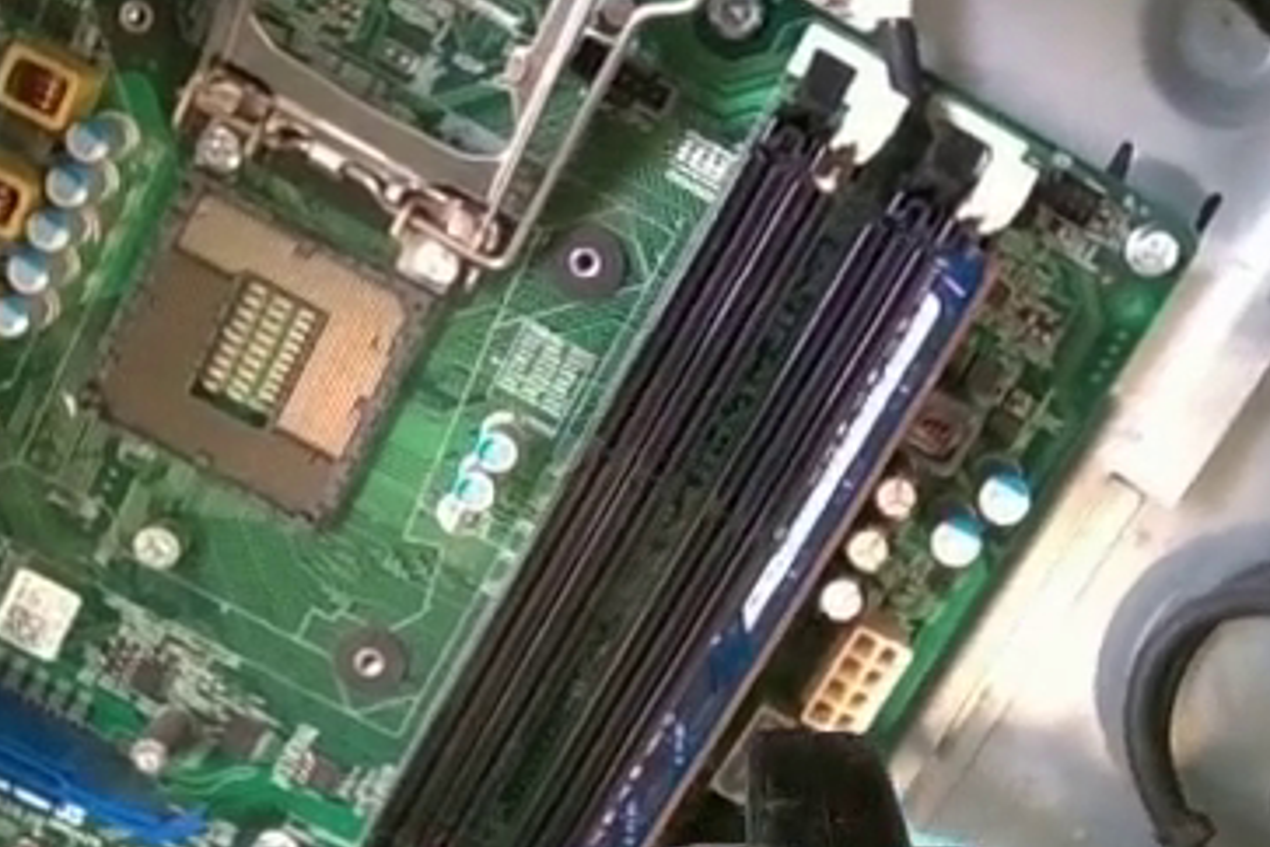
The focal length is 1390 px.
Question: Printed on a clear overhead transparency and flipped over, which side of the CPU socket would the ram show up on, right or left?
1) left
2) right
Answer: 1) left

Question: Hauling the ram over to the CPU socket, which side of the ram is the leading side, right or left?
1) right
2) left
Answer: 2) left

